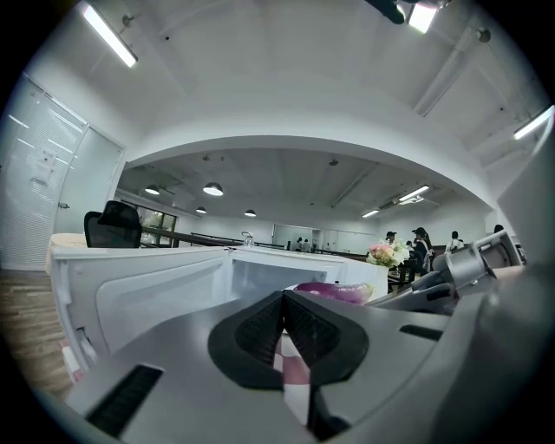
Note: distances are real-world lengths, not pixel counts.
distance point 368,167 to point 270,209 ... 3.51m
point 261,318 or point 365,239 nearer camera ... Point 261,318
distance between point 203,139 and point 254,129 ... 0.70m
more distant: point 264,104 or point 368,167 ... Point 368,167
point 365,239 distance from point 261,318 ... 5.90m
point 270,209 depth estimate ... 5.01m
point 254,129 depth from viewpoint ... 1.30m
